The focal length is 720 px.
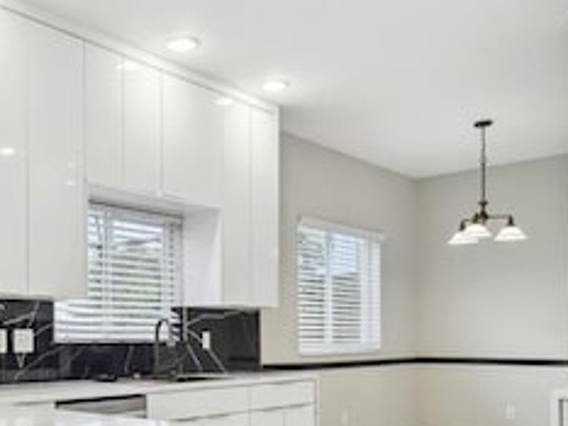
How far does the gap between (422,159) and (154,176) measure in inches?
140

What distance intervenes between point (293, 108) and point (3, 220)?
8.76ft

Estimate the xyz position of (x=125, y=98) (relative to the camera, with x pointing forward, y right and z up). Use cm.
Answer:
(394, -87, 61)

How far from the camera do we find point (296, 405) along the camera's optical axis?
4.52 meters

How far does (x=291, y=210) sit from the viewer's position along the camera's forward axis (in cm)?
589

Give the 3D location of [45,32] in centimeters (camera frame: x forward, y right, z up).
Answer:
(351, -117, 87)

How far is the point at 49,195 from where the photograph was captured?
11.2 ft

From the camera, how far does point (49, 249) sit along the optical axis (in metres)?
3.37

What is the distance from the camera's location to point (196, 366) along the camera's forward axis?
4.68 meters

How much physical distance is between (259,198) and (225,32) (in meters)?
1.26

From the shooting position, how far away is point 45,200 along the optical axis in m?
3.38

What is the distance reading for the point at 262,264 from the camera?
4887mm

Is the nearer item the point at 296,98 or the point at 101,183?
the point at 101,183

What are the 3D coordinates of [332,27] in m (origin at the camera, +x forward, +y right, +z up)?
(4.06, 0.20, 0.92)

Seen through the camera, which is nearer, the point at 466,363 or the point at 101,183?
the point at 101,183

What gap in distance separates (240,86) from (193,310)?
1.46 m

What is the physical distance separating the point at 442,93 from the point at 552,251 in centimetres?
244

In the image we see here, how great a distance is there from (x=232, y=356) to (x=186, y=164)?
1.50 m

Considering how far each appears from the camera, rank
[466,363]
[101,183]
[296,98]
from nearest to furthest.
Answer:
[101,183], [296,98], [466,363]

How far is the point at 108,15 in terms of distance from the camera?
365 cm

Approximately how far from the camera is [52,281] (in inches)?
132

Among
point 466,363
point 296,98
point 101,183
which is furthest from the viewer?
point 466,363
